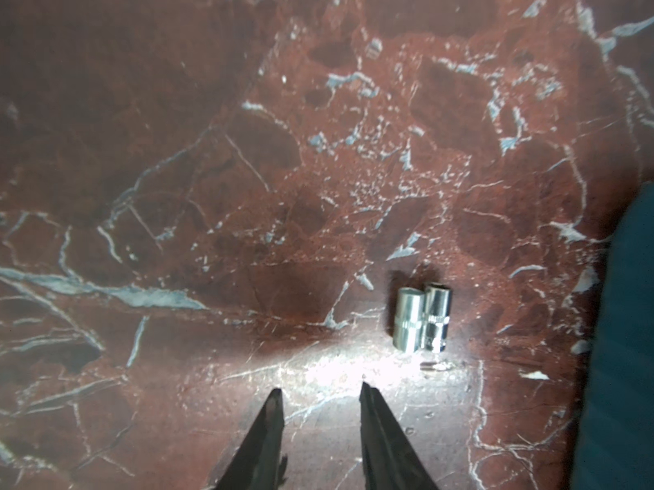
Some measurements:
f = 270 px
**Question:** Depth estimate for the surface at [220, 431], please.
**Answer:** The distance between the lens and the surface at [220, 431] is 12.1cm.

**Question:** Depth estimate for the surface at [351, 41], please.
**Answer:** The distance between the lens and the surface at [351, 41] is 10.5cm.

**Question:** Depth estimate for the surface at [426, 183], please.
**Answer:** The distance between the lens and the surface at [426, 183] is 11.7cm.

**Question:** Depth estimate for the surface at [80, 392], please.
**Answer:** The distance between the lens and the surface at [80, 392] is 11.2cm.

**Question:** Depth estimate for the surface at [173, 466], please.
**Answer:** The distance between the lens and the surface at [173, 466] is 12.1cm.

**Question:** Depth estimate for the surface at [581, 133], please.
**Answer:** The distance between the lens and the surface at [581, 133] is 12.2cm.

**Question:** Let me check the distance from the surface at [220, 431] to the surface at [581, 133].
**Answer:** Taking depth into account, the surface at [220, 431] and the surface at [581, 133] are 20.2cm apart.

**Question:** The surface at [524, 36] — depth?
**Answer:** In camera coordinates, the surface at [524, 36] has a depth of 11.3cm.

